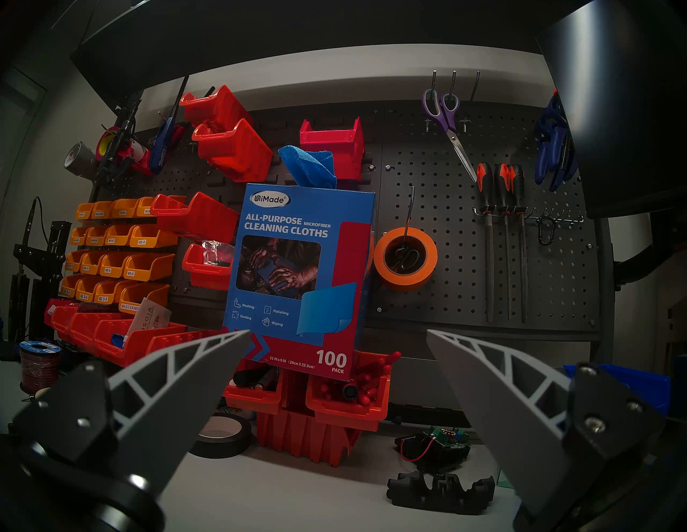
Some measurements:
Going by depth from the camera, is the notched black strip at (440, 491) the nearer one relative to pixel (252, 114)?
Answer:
yes
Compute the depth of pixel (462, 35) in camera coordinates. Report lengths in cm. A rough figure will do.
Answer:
53cm
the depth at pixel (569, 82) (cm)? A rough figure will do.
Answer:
31cm
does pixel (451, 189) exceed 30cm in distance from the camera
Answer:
yes
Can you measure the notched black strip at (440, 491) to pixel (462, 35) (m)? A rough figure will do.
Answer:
0.89m
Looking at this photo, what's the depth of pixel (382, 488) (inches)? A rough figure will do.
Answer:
12in
